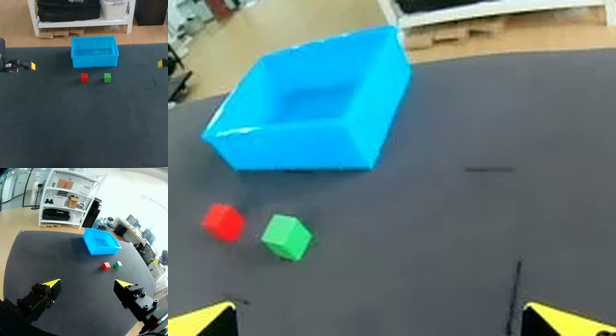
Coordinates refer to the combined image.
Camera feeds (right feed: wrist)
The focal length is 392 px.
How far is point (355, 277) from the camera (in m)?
0.327
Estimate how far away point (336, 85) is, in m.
0.532
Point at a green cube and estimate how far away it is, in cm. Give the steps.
Position in the image: (286, 233)
Opposite edges: (266, 226), (309, 248)
Size in pixels = √((309 - 266)² + (248 - 226)²) = 48 px
True size ≈ 4.6 cm
Depth = focal length · true size / size in pixels = 392 · 4.6 / 48 = 37.6 cm
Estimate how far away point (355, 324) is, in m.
0.296
